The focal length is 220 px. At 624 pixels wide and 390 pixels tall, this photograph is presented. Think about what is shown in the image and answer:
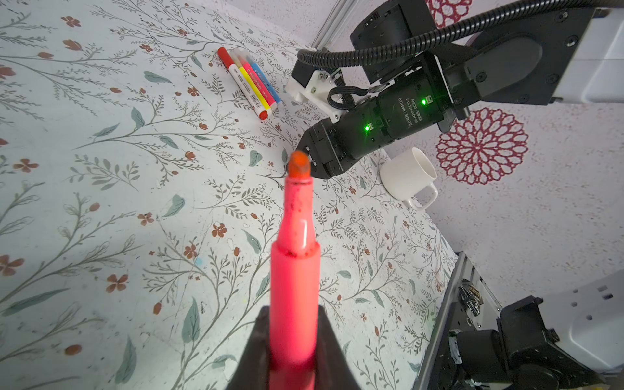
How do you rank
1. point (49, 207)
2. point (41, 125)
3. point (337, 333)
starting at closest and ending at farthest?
point (49, 207) < point (41, 125) < point (337, 333)

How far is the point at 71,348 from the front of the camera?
0.145 metres

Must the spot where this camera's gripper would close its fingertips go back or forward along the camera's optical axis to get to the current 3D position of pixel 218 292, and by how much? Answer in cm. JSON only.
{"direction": "forward", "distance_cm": 11.7}

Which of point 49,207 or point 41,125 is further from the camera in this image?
point 41,125

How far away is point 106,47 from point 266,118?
0.716 ft

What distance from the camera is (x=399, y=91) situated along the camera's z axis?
225 millimetres

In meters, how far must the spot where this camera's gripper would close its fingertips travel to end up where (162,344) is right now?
0.141

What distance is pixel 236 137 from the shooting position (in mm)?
321

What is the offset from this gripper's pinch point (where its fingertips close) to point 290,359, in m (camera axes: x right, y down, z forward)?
(0.000, -0.005, -0.030)

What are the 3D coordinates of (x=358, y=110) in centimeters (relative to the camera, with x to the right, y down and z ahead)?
(7.6, -9.0, 25.5)

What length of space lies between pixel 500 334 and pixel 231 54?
607 millimetres

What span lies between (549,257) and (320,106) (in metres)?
0.622

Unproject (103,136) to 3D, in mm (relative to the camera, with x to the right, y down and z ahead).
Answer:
(-190, -52, 219)

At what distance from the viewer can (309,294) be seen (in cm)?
6.4

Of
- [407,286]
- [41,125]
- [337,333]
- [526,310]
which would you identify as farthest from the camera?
[407,286]

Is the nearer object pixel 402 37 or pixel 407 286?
pixel 402 37

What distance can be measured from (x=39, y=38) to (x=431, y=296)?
2.142 feet

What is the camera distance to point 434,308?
39.8 cm

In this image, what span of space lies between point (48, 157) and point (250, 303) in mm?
216

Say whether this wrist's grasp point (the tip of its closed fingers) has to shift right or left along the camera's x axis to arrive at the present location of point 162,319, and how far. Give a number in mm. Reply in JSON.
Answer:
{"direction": "left", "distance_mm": 105}

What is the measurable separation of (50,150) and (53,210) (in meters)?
0.055

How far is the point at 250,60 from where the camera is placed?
42.9cm

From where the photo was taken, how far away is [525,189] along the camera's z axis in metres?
0.493

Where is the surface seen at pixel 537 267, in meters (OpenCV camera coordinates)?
(0.565, 0.162, 0.506)

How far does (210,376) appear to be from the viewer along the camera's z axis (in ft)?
0.584

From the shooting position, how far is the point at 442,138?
58.1 centimetres

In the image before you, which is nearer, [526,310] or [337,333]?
[337,333]
